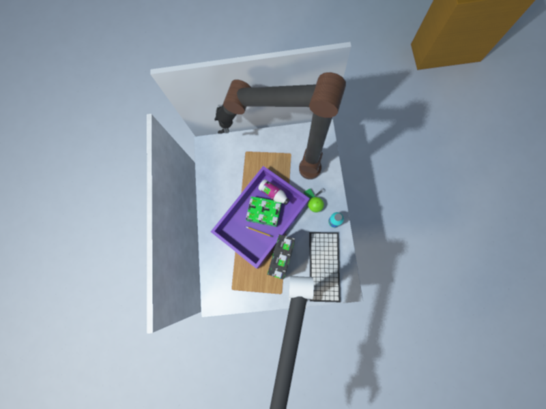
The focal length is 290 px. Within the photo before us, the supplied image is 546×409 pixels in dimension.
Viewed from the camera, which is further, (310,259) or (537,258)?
(537,258)

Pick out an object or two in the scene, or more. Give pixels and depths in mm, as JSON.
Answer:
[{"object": "box", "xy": [281, 257], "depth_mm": 1100}, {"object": "bottle", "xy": [273, 192], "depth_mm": 1275}, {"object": "keyboard", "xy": [325, 266], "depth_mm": 1271}]

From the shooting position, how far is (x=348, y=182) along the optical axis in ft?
6.580

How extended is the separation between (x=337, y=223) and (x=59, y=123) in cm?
231.4

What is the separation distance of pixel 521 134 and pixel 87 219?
3.088 metres

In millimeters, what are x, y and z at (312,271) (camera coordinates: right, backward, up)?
(171, -1269, -293)

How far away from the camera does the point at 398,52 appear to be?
220.8 cm

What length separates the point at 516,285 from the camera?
5.859ft

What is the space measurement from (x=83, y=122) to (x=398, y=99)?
238.6 cm

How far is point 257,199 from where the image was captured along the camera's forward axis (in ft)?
4.325

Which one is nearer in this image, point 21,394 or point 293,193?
point 293,193

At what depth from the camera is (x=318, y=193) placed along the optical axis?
4.432 feet

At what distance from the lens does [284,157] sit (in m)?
1.415

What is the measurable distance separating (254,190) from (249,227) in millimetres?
178

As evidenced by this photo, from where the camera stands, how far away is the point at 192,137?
2.164 meters

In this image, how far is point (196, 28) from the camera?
2.386m

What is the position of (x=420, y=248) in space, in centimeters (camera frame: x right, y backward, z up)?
(94.6, -187.4, -28.3)

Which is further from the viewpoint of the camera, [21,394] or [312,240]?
[21,394]
